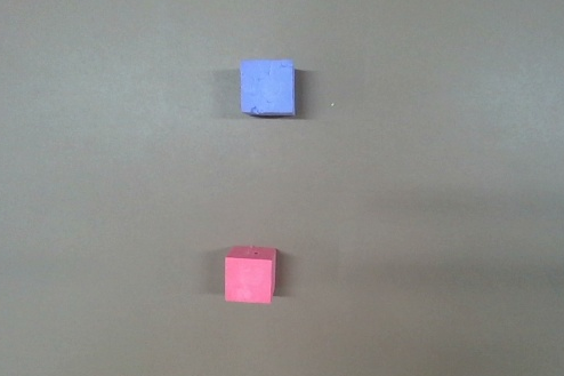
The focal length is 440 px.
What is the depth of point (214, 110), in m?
0.578
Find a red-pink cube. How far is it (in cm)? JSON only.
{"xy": [250, 276], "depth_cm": 56.4}
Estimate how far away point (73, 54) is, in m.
0.565
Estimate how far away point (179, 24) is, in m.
0.555
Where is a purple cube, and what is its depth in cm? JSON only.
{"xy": [267, 87], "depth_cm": 51.4}
